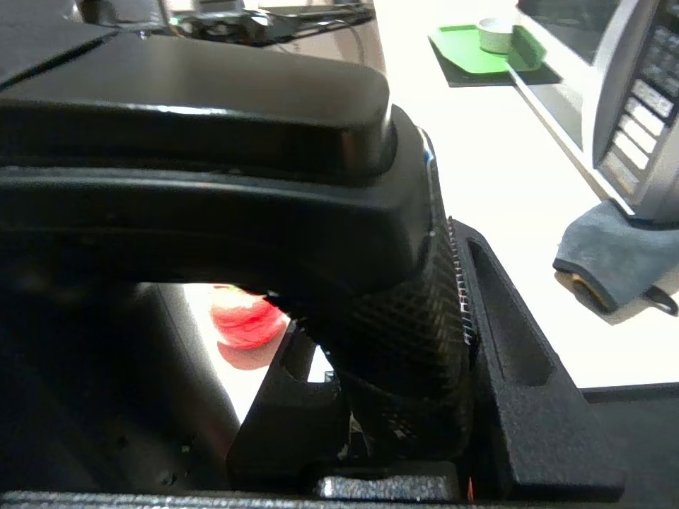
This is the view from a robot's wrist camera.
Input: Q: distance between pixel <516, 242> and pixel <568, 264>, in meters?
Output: Close to 0.082 meters.
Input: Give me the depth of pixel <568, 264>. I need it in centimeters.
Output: Close to 46.1 centimeters.
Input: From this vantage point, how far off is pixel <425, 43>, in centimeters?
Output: The camera is 102.6 centimeters from pixel <425, 43>.
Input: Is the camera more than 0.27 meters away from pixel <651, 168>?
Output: yes
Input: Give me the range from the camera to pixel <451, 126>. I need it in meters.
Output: Roughly 0.750 meters from the viewpoint.
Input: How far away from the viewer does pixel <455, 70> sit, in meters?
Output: Approximately 0.911 meters.
